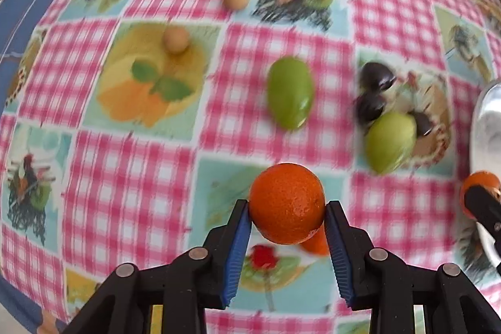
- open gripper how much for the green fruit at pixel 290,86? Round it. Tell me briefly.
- Somewhere near 3 cm.
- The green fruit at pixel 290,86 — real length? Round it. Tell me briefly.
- 6 cm or so.
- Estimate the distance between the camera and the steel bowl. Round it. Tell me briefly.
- It's 23 cm away.
